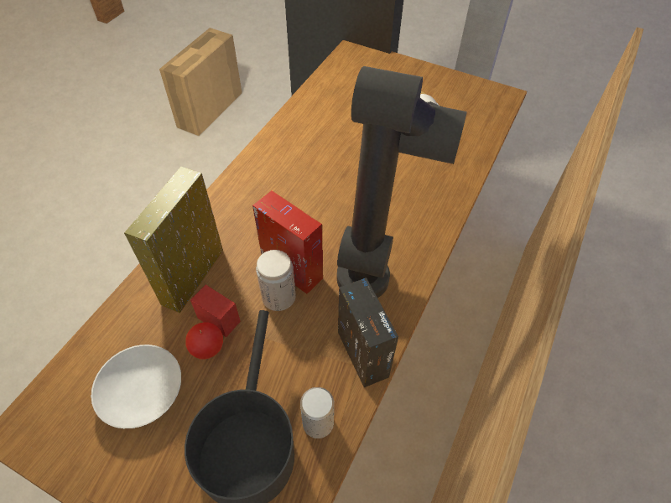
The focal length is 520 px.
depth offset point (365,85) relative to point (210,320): -0.280 meters
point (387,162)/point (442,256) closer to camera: point (387,162)
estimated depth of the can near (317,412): 0.986 meters
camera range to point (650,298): 2.178 meters
